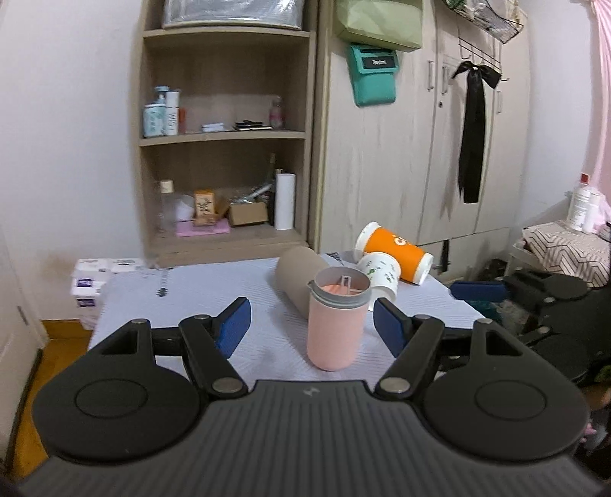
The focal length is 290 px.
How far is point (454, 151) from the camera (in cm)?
89.8
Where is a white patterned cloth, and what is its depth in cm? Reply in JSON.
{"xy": [272, 349], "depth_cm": 33.5}
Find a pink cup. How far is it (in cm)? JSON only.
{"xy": [338, 307], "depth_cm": 26.1}
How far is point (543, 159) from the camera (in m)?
1.02
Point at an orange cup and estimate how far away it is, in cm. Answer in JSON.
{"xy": [414, 261], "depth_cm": 47.7}
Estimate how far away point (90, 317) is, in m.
0.76
